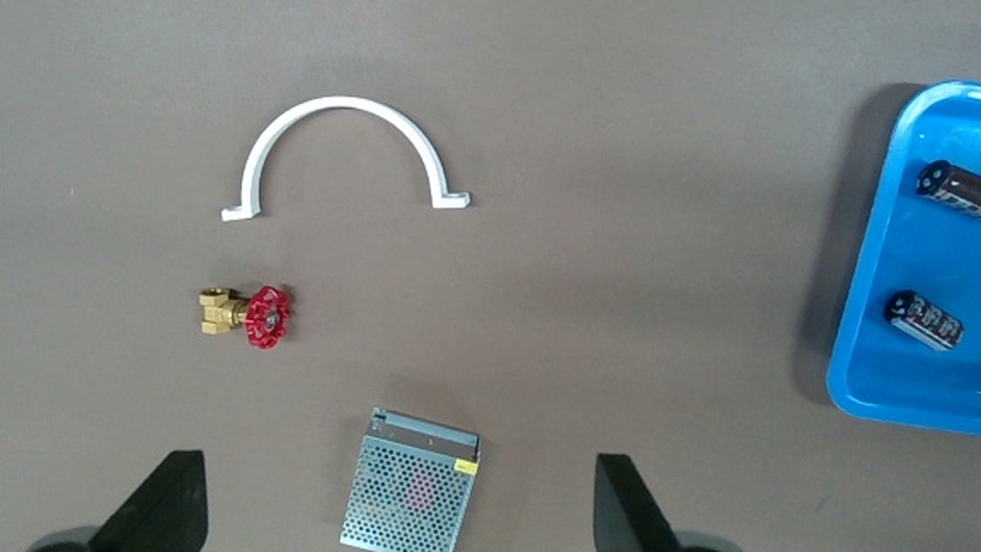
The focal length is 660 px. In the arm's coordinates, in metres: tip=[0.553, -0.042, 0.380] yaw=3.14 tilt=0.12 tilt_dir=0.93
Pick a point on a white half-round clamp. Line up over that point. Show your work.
White half-round clamp: at (252, 174)
Going straight down, the gripper lands at: (462, 229)
Error right in the image ≈ -0.165 m
Error up in the image ≈ 0.050 m
Image right, in the arm's axes = (cos(yaw), sin(yaw)) = (cos(3.14), sin(3.14)) = (-1.000, 0.002)
Image up, in the arm's axes = (-sin(yaw), cos(yaw)) = (-0.002, -1.000)
Move = error right × image right + error up × image up = -0.165 × (-1.000, 0.002) + 0.050 × (-0.002, -1.000) = (0.165, -0.050) m
New position = tip + move = (0.553, -0.042) + (0.165, -0.050) = (0.718, -0.092) m
Distance to move = √(0.165² + (-0.050)²) = 0.172 m
Lined up already (within 0.02 m)? 0.172 ≥ 0.02, so no
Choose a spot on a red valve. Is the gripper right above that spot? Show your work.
Red valve: at (268, 314)
Going straight down, the gripper lands at: (462, 229)
Error right in the image ≈ -0.158 m
Error up in the image ≈ -0.062 m
Image right, in the arm's axes = (cos(yaw), sin(yaw)) = (cos(3.14), sin(3.14)) = (-1.000, 0.002)
Image up, in the arm's axes = (-sin(yaw), cos(yaw)) = (-0.002, -1.000)
Move = error right × image right + error up × image up = -0.158 × (-1.000, 0.002) + (-0.062) × (-0.002, -1.000) = (0.158, 0.062) m
New position = tip + move = (0.553, -0.042) + (0.158, 0.062) = (0.711, 0.020) m
Distance to move = √(0.158² + 0.062²) = 0.170 m
Lined up (within 0.02 m)? 0.170 ≥ 0.02, so no
